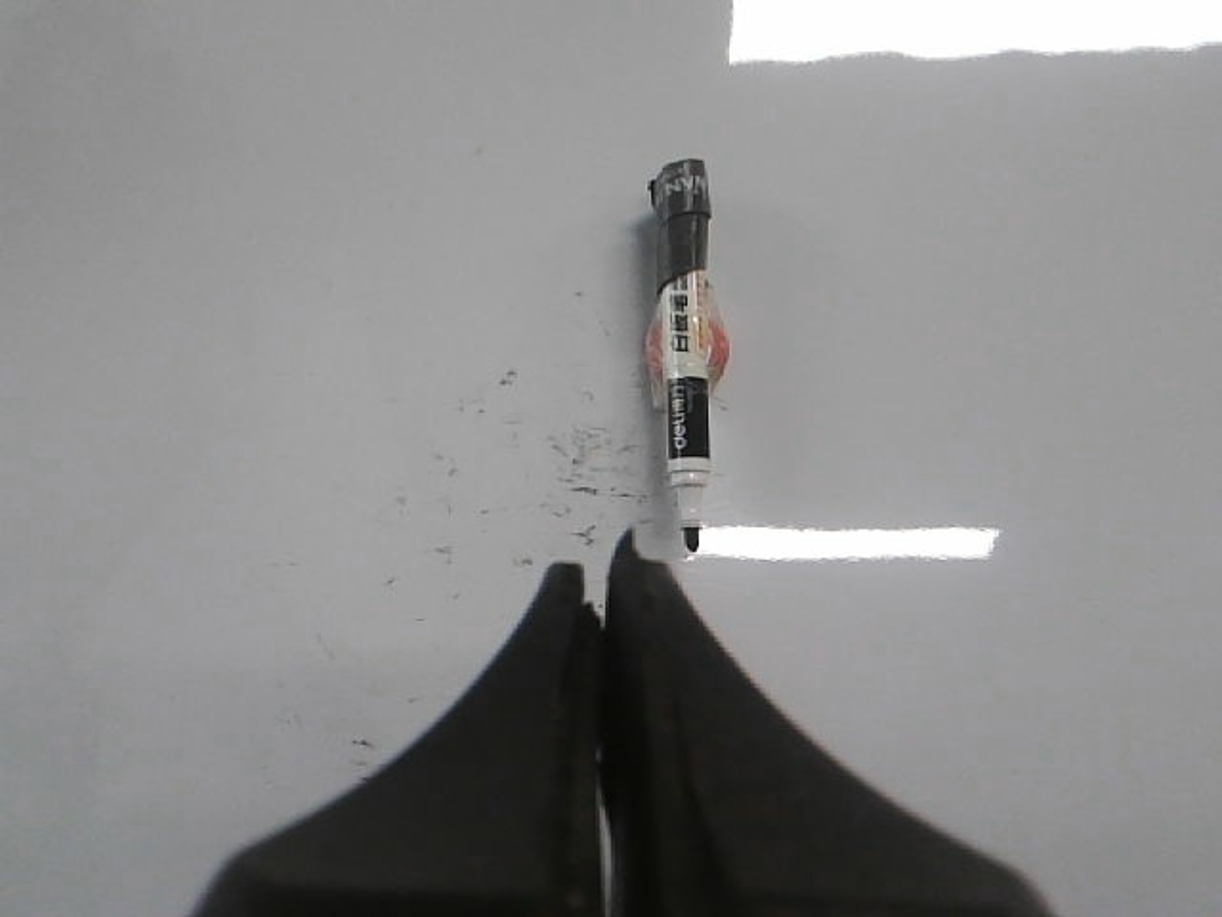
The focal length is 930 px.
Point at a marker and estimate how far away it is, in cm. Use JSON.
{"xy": [684, 344], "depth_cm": 31.7}
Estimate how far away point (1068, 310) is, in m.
0.35
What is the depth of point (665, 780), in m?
0.08
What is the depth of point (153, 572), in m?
0.33
